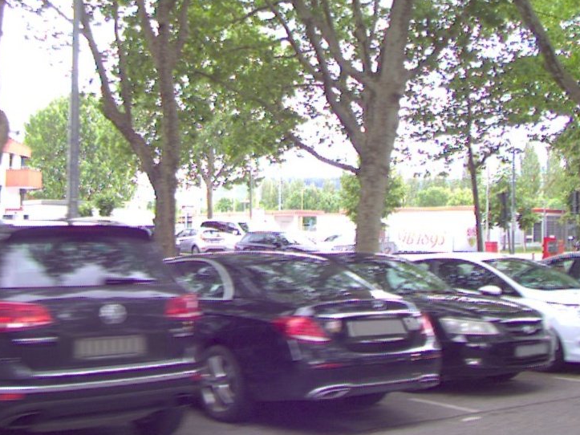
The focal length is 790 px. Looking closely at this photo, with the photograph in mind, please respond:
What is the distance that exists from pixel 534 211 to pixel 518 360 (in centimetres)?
6657

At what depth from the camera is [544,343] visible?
8883 millimetres

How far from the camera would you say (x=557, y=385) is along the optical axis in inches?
346

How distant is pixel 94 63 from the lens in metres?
21.1

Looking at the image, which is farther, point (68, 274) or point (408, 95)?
point (408, 95)

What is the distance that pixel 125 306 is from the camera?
5252mm

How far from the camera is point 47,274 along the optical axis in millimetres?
5055

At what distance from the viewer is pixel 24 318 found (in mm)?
4857

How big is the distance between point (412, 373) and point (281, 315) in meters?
1.24

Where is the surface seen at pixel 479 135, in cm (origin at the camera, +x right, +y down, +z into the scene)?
(712, -304, 3214)

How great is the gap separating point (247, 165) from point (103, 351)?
137 ft

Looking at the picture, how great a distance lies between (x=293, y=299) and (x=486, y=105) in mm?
27823

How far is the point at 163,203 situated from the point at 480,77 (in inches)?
590

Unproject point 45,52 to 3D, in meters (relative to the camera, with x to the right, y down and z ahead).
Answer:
(-7.27, -4.73, 22.70)

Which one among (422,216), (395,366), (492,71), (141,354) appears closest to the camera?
(141,354)

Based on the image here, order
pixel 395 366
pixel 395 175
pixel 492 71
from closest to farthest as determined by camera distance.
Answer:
1. pixel 395 366
2. pixel 492 71
3. pixel 395 175

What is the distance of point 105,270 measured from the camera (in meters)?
5.20

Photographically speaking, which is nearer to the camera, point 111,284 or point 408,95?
point 111,284

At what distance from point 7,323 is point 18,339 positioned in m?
0.14

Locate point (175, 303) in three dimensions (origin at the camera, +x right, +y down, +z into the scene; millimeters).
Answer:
(-823, 594, 5591)

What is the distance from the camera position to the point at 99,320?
5.16 meters

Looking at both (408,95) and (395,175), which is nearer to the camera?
(408,95)

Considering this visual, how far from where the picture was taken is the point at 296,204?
210 feet
